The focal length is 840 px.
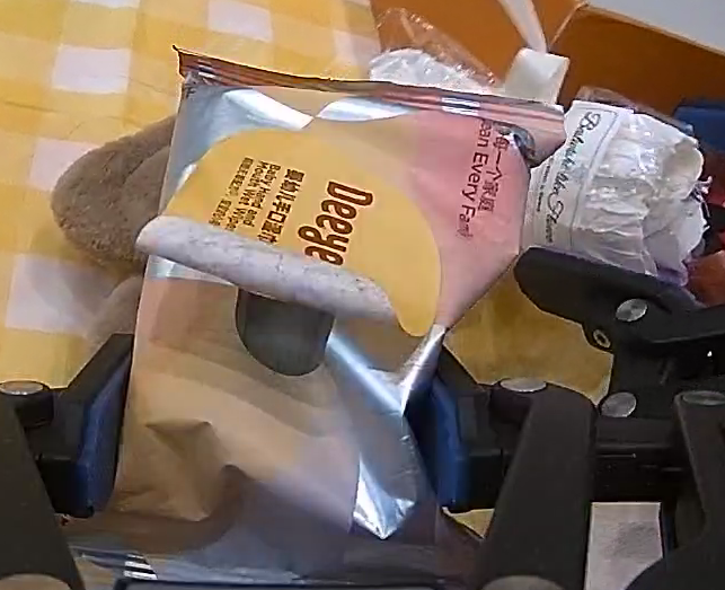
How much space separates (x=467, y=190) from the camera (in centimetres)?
15.2

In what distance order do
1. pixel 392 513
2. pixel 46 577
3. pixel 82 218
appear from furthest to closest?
pixel 82 218 → pixel 392 513 → pixel 46 577

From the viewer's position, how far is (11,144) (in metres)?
0.276

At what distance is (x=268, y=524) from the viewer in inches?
4.81

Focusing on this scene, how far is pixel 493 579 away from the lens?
67mm

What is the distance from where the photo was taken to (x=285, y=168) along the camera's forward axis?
0.144 meters

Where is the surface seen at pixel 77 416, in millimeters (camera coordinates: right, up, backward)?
(-37, -17, -105)

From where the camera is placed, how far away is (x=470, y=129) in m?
0.158

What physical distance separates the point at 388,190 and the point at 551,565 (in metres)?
0.089

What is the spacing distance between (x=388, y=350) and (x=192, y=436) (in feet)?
0.104

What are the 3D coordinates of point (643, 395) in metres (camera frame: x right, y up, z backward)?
(0.058, -0.022, -0.168)

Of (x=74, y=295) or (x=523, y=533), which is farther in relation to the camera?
(x=74, y=295)

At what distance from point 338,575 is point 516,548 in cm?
6.0

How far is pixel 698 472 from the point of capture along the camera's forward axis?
0.282 feet

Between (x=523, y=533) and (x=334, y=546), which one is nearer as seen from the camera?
(x=523, y=533)

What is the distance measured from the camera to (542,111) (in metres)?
0.168

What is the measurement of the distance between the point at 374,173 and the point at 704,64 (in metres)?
0.181

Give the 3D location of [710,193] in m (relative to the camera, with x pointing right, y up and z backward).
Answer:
(0.144, 0.037, -0.323)

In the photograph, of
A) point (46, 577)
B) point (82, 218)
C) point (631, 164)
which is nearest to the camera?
point (46, 577)

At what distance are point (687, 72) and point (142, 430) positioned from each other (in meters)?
0.233

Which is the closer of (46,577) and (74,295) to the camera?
(46,577)

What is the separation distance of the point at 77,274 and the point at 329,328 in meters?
0.154

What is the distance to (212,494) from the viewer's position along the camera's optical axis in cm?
12.1
